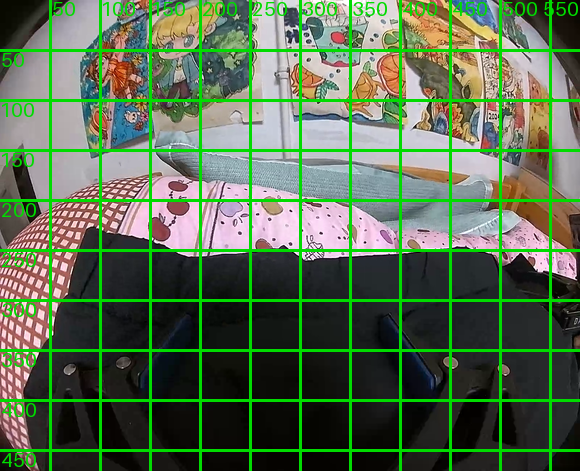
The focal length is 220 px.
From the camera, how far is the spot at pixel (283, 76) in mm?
roughly 344mm
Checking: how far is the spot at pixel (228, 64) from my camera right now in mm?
roughly 324mm
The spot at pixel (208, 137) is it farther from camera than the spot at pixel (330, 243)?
yes
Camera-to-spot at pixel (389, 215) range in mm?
roughly 357mm
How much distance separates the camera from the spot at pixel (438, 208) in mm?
roughly 354mm
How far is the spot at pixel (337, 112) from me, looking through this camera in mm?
roughly 393mm
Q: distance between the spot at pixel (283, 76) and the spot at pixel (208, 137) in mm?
roughly 204mm
